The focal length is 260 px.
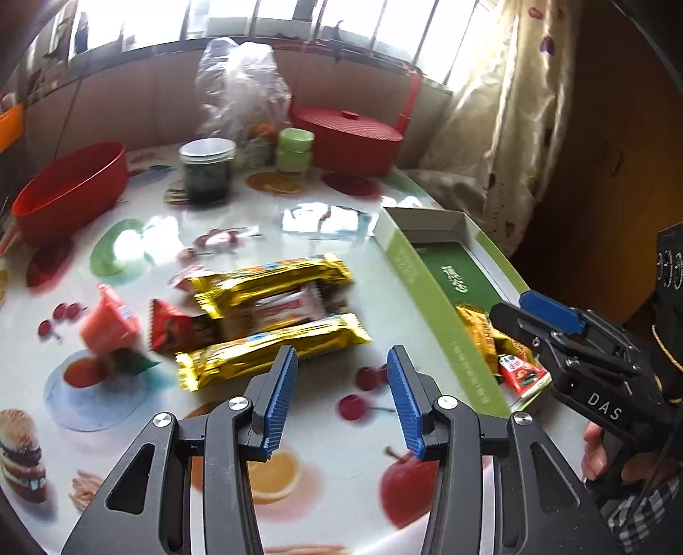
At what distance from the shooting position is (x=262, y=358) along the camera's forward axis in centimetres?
15.4

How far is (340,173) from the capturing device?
1.330 ft

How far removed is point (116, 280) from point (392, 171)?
48.5 cm

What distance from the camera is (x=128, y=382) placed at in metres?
0.130

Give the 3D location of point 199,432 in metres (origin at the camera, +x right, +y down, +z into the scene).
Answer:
(-0.044, 0.046, 0.065)

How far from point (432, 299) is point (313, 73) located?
522 millimetres

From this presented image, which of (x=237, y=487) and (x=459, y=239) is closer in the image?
(x=237, y=487)

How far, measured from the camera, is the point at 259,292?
180 mm

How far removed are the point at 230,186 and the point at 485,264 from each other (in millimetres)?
354

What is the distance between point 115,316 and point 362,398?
18.2 cm

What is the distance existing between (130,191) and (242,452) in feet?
1.236

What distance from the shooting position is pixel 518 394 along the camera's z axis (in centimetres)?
16.7

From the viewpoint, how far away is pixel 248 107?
11.98 inches

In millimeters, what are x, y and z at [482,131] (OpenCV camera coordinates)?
(413, -448, 576)

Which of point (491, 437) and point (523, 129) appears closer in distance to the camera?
point (491, 437)

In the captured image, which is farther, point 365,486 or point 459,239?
point 459,239

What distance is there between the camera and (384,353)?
201mm

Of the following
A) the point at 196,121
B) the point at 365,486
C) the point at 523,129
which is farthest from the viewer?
the point at 523,129

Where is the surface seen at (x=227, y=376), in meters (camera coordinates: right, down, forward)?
(-0.069, 0.055, 0.144)

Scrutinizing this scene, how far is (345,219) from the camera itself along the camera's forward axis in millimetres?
312

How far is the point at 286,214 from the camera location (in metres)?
0.293

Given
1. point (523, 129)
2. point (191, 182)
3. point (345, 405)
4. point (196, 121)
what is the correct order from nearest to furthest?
point (345, 405), point (191, 182), point (196, 121), point (523, 129)

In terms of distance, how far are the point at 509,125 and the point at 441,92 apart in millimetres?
228
